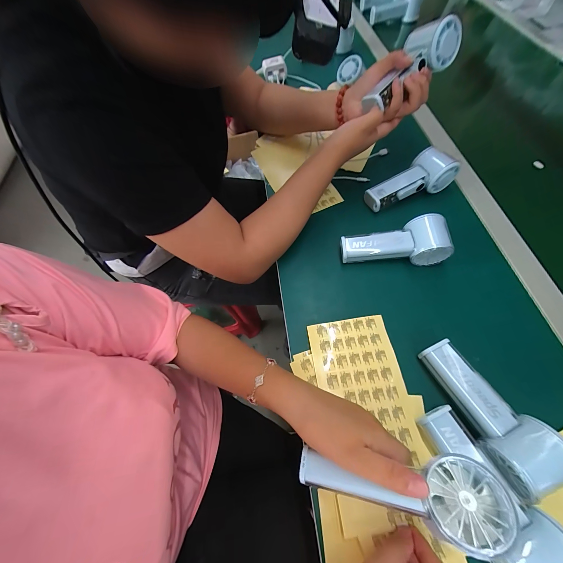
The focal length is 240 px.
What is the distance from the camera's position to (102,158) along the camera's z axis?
0.920 ft

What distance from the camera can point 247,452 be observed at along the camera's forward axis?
449mm

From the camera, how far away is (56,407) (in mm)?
185

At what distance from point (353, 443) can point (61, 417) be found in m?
0.230

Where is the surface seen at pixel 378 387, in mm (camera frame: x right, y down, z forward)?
(118, 129, 296)

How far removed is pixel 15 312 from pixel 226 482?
16.17 inches

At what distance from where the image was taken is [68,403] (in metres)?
0.191

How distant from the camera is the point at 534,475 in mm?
224

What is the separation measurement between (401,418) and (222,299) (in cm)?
44.9

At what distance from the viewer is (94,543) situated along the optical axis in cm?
17.9

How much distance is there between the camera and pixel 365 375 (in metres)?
0.303

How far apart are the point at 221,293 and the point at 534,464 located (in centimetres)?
55.1

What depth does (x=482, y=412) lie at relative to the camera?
259 mm

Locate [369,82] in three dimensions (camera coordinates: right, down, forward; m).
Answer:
(0.138, -0.314, 0.383)

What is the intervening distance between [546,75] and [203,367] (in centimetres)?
117.1

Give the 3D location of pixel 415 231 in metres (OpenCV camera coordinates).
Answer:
(0.196, -0.073, 0.356)

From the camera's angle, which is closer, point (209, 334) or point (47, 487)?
point (47, 487)

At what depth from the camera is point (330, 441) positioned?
0.203 meters

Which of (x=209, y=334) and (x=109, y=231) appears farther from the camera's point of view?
(x=109, y=231)

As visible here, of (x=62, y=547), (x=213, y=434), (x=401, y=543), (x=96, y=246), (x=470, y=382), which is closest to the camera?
(x=62, y=547)

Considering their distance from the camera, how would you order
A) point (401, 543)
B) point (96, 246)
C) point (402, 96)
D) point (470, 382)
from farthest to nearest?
point (96, 246)
point (402, 96)
point (470, 382)
point (401, 543)

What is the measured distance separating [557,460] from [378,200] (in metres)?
0.368
